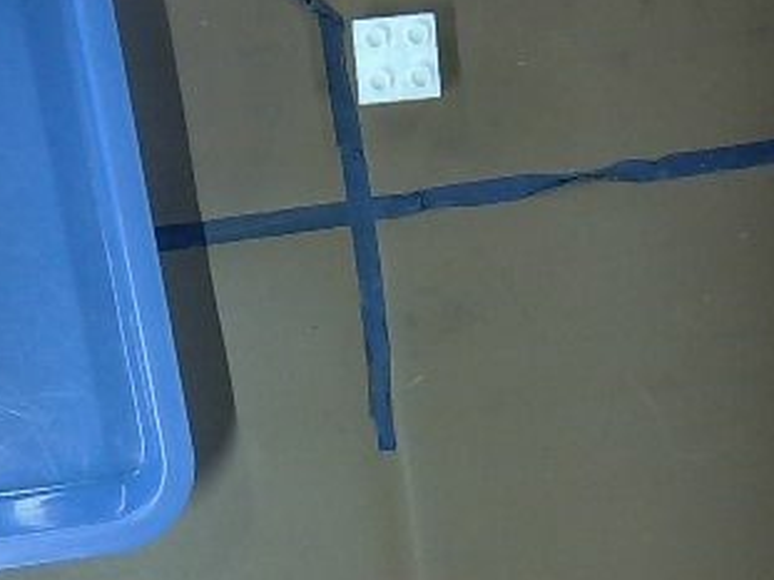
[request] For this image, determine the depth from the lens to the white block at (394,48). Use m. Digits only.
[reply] 0.440
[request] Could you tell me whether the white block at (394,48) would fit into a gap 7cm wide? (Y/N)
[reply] Y.
